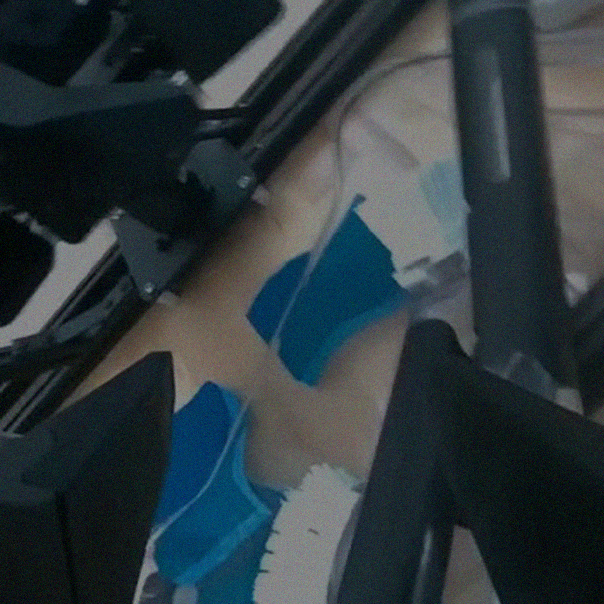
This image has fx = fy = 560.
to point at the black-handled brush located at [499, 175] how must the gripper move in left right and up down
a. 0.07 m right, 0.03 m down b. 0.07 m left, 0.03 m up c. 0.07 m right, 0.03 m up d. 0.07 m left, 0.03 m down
c
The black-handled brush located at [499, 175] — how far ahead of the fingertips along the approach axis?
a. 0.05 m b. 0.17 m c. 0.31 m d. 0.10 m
d
